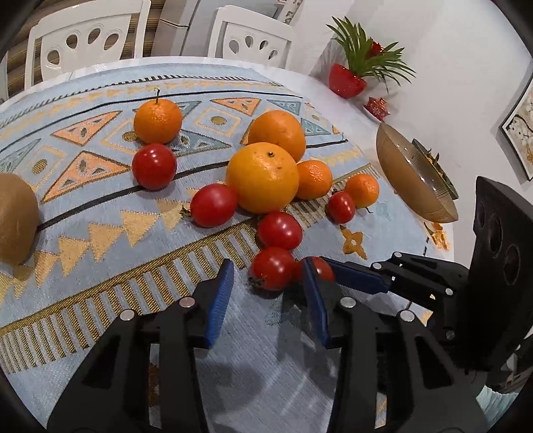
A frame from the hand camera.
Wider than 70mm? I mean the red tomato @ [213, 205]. No
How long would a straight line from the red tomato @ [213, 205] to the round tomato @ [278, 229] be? Straight line: 46mm.
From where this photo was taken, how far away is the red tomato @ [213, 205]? It's about 125mm away.
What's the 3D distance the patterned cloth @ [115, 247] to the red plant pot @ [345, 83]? 824mm
